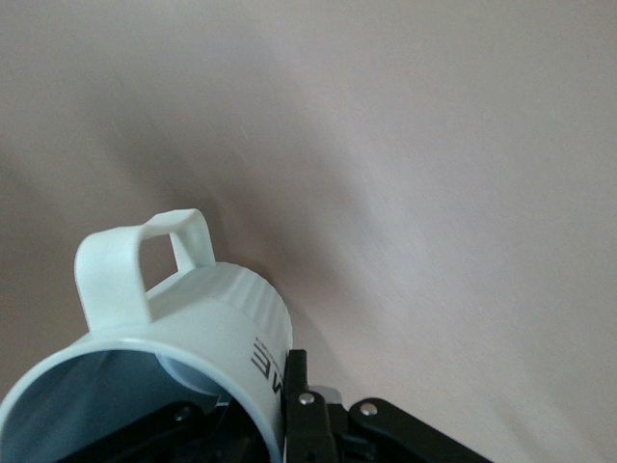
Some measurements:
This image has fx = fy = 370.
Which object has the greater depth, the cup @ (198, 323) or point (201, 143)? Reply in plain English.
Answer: It's point (201, 143).
